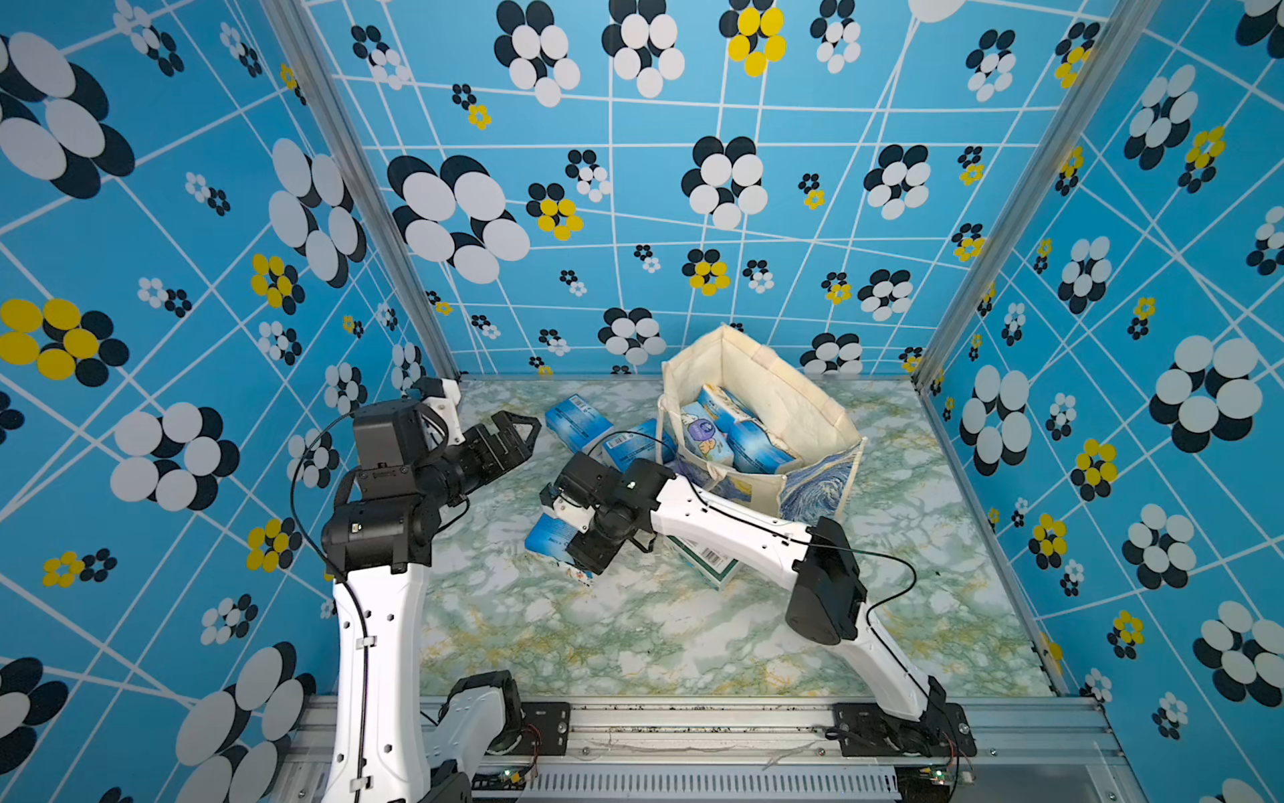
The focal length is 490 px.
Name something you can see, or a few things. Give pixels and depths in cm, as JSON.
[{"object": "aluminium front rail", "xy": [613, 732], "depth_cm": 76.4}]
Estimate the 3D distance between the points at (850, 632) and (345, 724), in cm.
48.9
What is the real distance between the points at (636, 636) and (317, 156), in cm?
93.8
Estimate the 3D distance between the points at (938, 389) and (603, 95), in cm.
98.9
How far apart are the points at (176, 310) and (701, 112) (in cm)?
78.0
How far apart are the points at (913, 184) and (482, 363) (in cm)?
101.5
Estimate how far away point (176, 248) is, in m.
0.563
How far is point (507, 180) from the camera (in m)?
0.905
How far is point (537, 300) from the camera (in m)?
1.101
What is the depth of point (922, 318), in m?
1.132
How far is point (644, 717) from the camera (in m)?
0.777
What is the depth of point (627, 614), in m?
0.867
